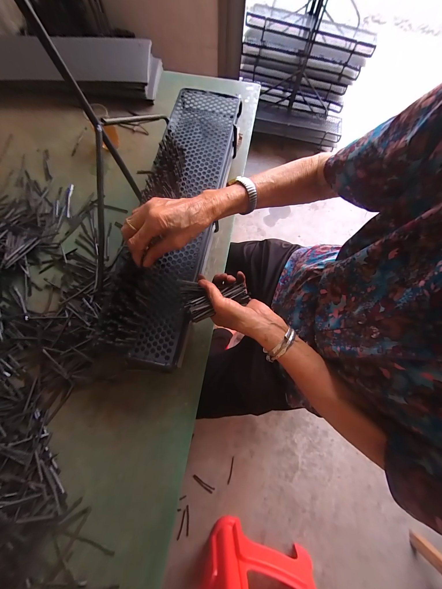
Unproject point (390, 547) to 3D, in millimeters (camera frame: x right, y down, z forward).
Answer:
(662, 991, 827)

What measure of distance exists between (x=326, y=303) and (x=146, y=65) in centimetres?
85.4

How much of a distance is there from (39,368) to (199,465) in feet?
2.519

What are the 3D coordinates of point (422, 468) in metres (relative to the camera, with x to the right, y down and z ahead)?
(0.205, 0.176, 0.215)

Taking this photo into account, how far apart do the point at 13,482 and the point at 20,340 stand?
23.5 centimetres

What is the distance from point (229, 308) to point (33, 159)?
2.277ft

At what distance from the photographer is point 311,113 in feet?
4.203

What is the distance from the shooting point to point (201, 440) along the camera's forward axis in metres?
0.894

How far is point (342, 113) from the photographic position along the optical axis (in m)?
1.309

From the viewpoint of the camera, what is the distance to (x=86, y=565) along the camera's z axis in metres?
0.333

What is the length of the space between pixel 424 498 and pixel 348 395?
105 mm

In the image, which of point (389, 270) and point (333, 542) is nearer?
point (389, 270)

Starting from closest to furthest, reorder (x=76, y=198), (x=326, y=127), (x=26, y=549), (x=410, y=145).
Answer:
(x=410, y=145), (x=26, y=549), (x=76, y=198), (x=326, y=127)

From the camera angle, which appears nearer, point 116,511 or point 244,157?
point 116,511

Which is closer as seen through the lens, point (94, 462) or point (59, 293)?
point (94, 462)

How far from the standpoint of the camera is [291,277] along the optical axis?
49.5 centimetres

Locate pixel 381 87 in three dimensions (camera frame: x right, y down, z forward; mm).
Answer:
(883, -1139, 1163)

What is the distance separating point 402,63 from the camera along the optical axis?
105.4cm

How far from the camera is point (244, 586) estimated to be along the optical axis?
64.0 cm

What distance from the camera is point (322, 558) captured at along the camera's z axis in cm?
81.8

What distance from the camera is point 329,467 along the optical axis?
89.2cm

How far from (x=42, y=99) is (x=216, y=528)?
150.5 centimetres

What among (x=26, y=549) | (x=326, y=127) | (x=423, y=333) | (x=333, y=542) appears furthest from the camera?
(x=326, y=127)
